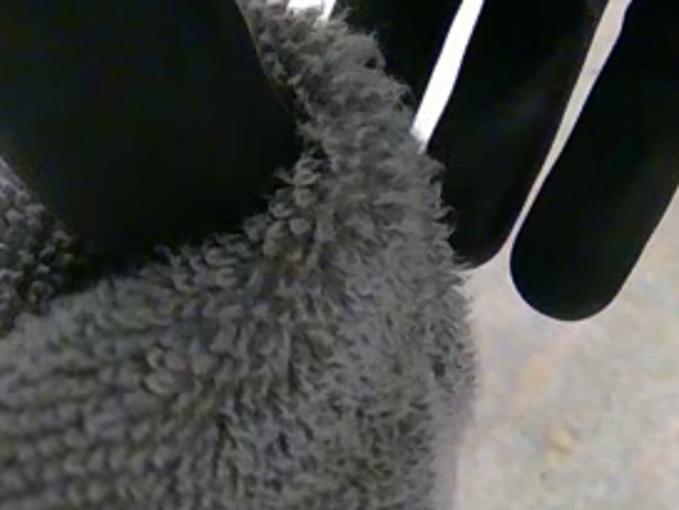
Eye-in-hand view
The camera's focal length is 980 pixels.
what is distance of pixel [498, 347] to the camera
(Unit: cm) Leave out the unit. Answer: 87.2
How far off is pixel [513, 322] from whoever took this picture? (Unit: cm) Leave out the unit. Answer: 87.3
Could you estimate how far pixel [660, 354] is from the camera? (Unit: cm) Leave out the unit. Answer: 77.5
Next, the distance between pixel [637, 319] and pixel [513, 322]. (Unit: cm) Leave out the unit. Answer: 11.8
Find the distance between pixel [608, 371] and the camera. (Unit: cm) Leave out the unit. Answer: 79.6
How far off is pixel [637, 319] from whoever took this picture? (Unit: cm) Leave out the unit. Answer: 80.1
